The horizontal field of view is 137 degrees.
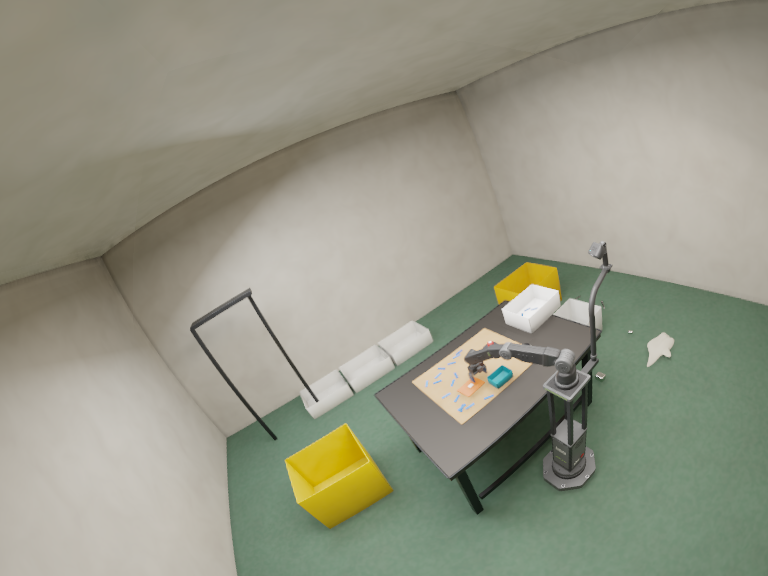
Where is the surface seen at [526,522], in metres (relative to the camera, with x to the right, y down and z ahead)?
(0.911, 1.499, 1.518)

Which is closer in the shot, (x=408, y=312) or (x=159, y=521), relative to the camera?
(x=159, y=521)

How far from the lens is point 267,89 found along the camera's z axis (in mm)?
1379

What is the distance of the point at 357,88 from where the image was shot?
2.157 meters

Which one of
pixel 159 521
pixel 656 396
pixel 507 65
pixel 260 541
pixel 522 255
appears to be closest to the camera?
pixel 159 521

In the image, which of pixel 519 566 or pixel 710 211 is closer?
pixel 519 566

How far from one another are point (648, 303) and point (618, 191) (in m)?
1.275

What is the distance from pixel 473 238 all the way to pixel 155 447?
472.4 centimetres

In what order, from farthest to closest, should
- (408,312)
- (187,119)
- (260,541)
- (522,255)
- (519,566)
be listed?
(522,255), (408,312), (260,541), (519,566), (187,119)

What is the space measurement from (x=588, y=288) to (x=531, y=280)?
0.749 meters

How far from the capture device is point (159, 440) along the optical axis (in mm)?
2142

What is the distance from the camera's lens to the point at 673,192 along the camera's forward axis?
2.174 metres

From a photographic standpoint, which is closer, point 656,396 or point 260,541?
point 656,396

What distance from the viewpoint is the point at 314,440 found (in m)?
3.061

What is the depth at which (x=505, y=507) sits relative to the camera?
5.536ft

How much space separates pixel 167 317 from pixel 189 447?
1.481 m

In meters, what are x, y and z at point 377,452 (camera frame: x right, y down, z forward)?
(-0.059, 1.481, 2.623)

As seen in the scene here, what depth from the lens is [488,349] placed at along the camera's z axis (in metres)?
1.644

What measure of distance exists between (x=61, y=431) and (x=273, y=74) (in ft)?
7.759

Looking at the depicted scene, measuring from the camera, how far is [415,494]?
208.0 centimetres

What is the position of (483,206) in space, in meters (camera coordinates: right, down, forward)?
(1.520, -1.245, 4.623)

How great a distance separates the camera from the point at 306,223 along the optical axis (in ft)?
11.819

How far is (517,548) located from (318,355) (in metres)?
3.156
